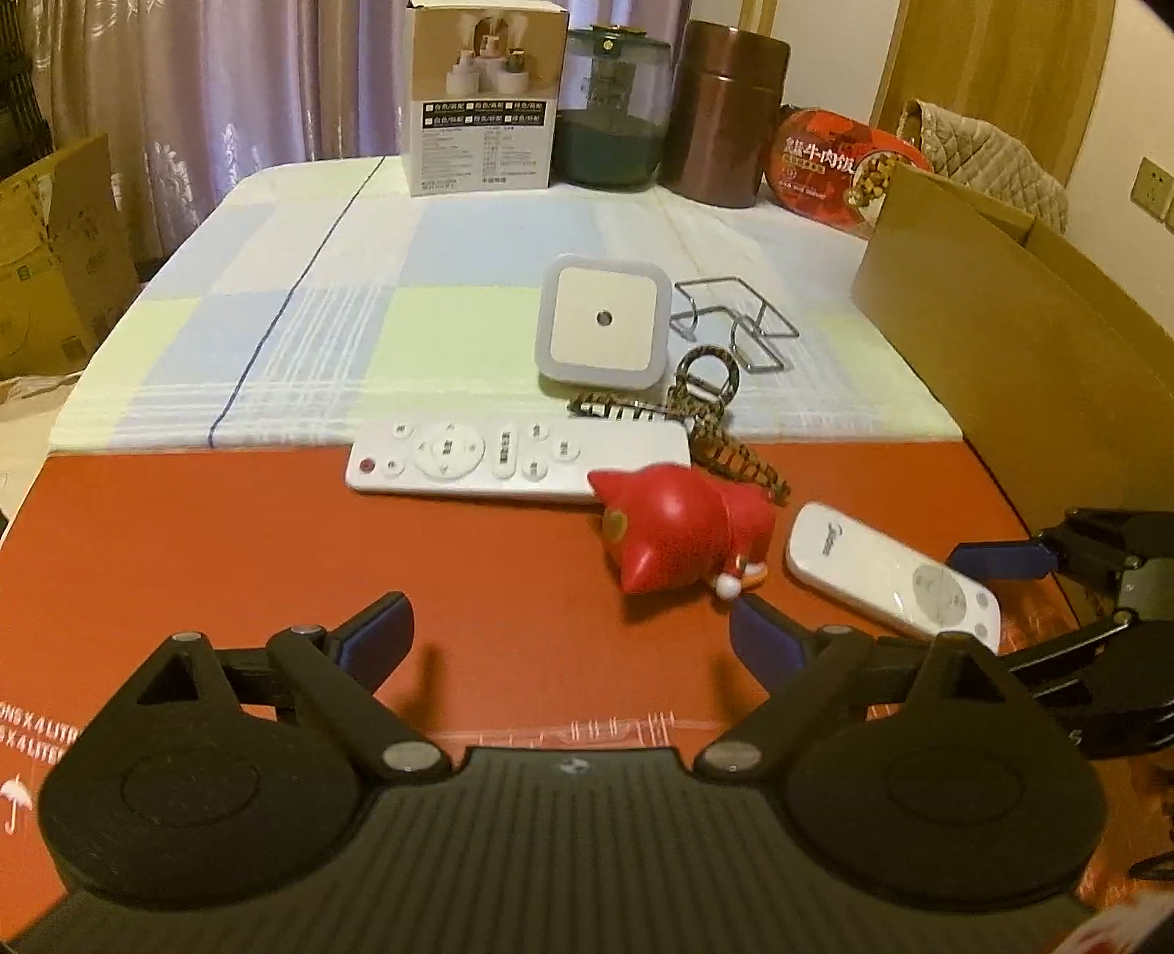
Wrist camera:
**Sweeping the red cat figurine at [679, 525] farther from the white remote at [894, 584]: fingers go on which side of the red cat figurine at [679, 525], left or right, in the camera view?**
right

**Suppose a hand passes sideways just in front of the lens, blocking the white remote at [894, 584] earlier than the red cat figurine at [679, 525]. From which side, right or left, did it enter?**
right

